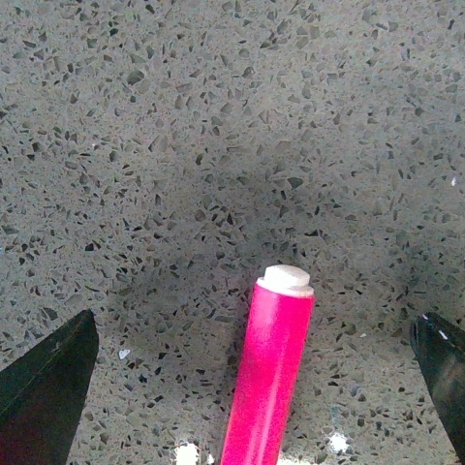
The off-center distance of the pink pen from the gripper centerline is 0.6 cm to the right.
